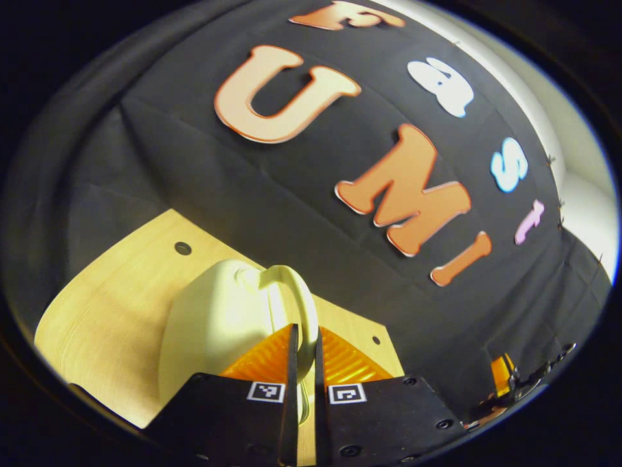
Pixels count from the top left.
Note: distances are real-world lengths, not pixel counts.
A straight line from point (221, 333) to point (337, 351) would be 9.6 centimetres long.
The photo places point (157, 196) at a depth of 56.0 centimetres.
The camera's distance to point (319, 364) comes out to 8.2 centimetres.
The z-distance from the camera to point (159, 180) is 53.1 centimetres.
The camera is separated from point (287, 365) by 8.0 centimetres.
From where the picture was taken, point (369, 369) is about 7.3 centimetres away.
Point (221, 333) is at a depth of 13.4 centimetres.
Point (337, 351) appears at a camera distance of 9.3 centimetres.
